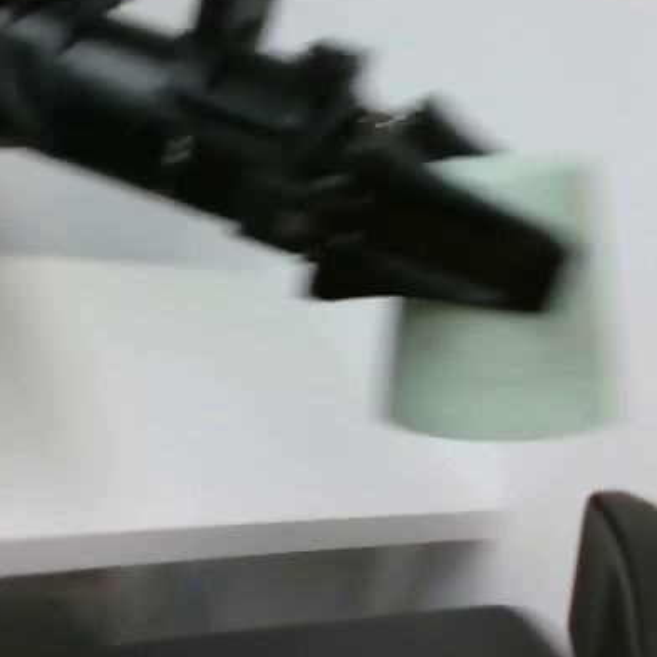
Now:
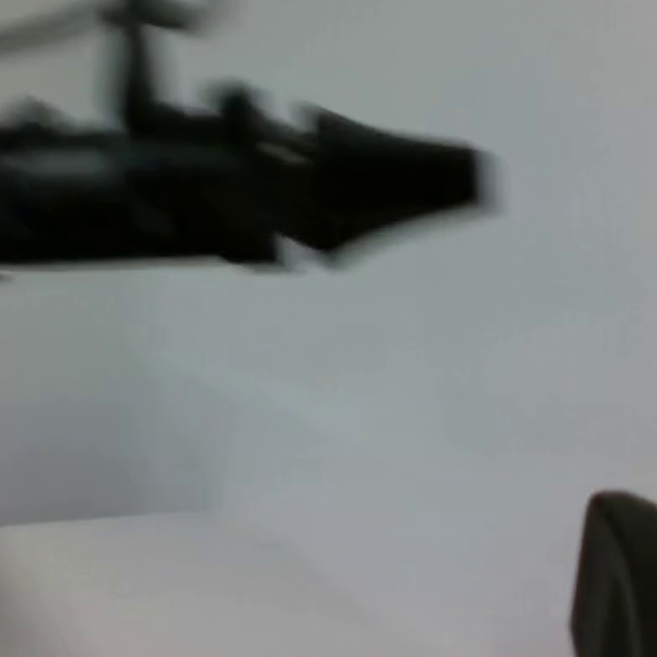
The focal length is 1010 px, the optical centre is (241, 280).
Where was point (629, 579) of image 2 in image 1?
on the gripper
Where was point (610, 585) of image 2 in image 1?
on the gripper
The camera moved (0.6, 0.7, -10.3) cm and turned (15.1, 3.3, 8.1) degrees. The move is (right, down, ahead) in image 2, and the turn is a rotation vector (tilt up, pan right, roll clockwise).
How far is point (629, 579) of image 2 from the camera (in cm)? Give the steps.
Match in image 1: it moves with the camera, so can't triangulate
Depth by eye: about 9.4 cm
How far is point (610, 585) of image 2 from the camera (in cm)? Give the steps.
Match in image 1: it moves with the camera, so can't triangulate
Depth by eye: about 10.2 cm
